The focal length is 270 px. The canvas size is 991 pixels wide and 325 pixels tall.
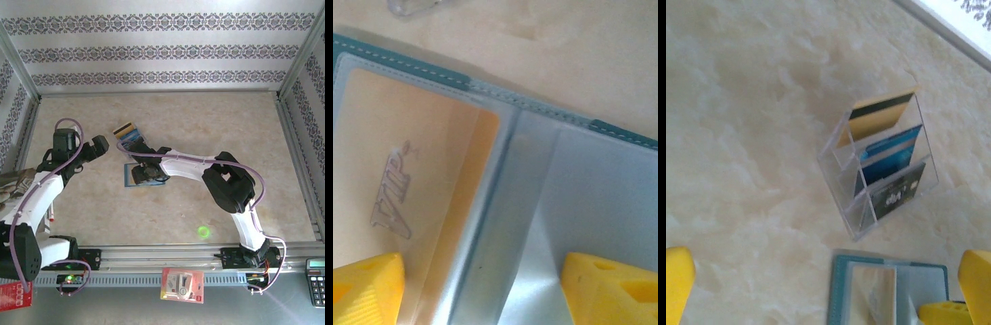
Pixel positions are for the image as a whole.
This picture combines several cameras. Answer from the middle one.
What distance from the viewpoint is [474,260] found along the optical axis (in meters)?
0.090

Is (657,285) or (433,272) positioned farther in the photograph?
(433,272)

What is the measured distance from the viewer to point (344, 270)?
73 mm

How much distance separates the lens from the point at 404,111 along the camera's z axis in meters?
0.089

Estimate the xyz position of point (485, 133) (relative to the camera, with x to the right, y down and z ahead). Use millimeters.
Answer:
(-3, -9, 87)

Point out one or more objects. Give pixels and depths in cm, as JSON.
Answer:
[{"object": "orange VIP card", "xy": [405, 176], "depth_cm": 9.0}]

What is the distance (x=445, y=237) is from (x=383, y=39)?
0.075 meters

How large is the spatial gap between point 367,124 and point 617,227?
89 mm

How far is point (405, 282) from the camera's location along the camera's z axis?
9.3cm

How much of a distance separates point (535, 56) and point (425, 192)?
60 mm

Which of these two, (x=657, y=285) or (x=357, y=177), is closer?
(x=657, y=285)

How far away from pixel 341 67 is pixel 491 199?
7.0 centimetres

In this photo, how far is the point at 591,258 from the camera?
8.4cm

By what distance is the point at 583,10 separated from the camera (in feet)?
0.301

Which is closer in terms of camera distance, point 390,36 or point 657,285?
point 657,285

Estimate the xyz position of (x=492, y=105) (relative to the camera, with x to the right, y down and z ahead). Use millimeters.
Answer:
(-1, -19, 88)

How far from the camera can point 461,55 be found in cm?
9.5

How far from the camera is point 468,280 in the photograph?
0.090 m
